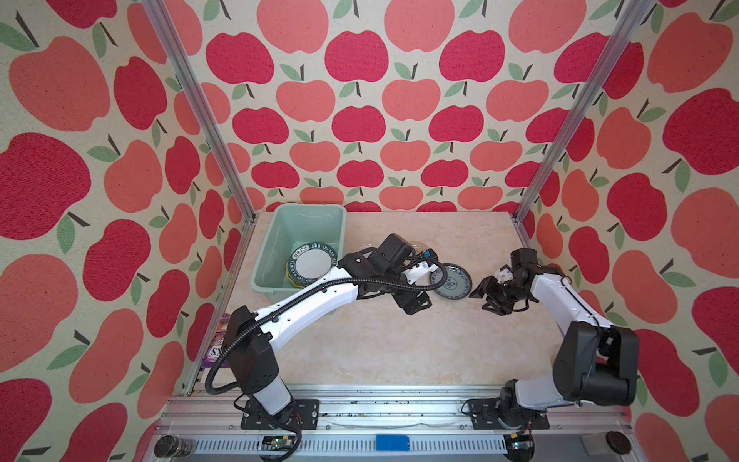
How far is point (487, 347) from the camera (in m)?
0.88
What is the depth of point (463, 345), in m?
0.88
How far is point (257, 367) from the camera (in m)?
0.42
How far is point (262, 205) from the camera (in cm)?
124.1
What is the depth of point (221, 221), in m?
1.05
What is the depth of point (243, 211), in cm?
123.2
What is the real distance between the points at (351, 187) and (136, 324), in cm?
81.2
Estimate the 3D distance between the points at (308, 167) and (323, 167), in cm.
5.8
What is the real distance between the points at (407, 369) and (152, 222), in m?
0.79
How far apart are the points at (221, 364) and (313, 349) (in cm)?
48.4
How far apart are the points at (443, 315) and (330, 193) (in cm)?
65.9
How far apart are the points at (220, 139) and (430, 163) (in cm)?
76.6
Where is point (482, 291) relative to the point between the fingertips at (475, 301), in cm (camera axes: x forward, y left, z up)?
-8.9, 1.4, 4.8
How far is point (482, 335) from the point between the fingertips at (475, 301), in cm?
11.6
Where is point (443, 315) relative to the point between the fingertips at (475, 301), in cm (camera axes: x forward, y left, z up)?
6.7, 8.5, -6.1
